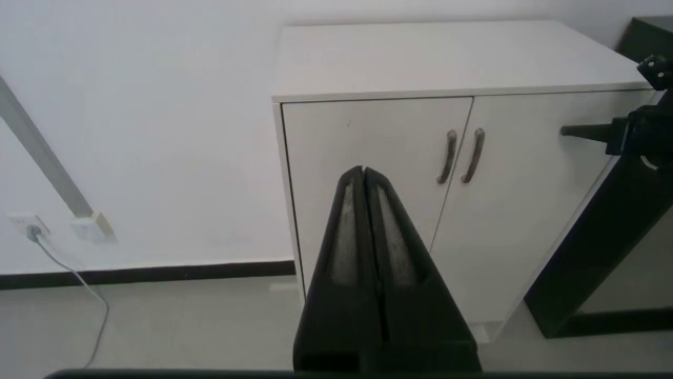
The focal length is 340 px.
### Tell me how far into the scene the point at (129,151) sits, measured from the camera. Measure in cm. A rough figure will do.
approx. 73 cm

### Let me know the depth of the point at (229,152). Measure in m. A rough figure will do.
approx. 0.74 m

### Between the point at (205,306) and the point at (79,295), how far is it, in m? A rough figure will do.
approx. 0.38 m

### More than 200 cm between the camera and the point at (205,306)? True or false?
false

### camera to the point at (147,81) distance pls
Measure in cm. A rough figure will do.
approx. 63 cm

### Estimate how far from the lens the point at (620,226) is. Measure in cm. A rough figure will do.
approx. 63 cm

